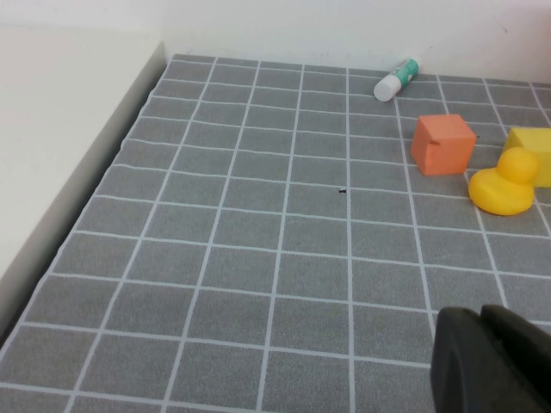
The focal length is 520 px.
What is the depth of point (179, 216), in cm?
39.4
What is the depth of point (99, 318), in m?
0.32
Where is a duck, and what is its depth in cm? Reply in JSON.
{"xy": [500, 189], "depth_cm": 39.2}
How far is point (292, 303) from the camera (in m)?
0.33
